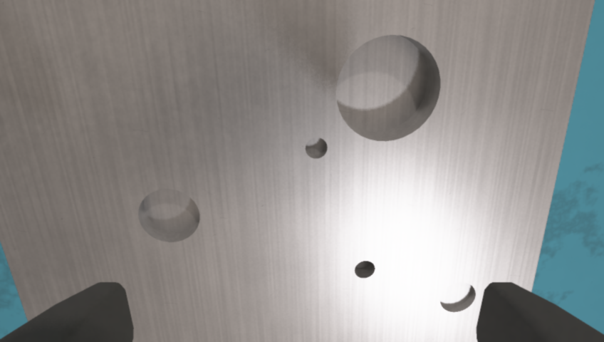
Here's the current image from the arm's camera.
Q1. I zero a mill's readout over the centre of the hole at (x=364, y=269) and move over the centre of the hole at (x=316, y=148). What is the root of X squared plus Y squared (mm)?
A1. 52 mm

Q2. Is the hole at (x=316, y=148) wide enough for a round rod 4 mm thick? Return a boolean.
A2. True

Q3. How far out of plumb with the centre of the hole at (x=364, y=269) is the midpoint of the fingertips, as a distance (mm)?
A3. 41 mm

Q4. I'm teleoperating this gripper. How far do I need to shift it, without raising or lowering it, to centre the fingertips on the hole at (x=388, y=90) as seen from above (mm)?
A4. 49 mm

